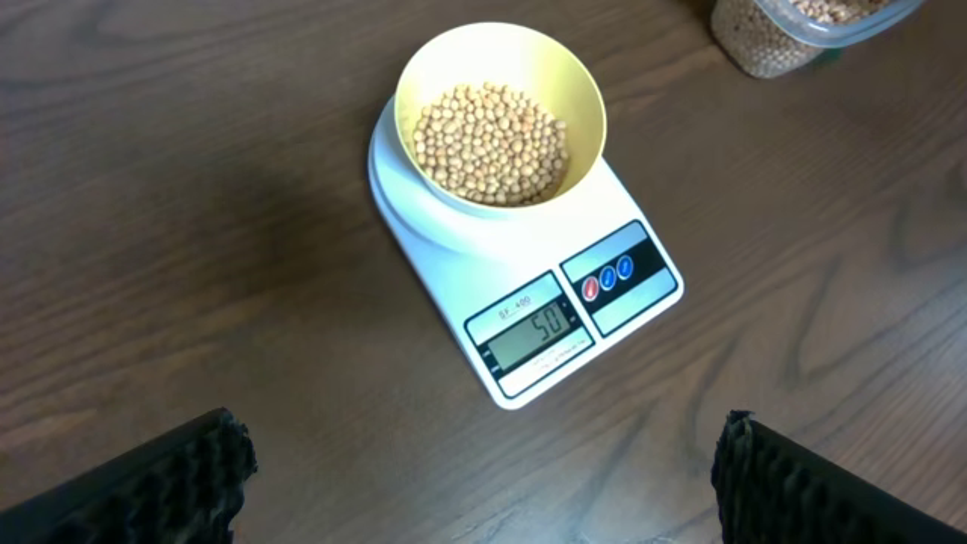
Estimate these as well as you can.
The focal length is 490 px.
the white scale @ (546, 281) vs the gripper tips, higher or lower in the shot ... Higher
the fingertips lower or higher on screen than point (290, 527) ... Higher
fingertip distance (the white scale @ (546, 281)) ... 22.2 cm
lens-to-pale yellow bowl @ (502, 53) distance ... 30.3 cm
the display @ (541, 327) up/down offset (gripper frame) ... Down: 9.4 cm
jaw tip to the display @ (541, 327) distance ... 21.4 cm
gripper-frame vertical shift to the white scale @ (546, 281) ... Down: 7.1 cm
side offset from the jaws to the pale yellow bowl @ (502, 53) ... Right: 0.9 cm
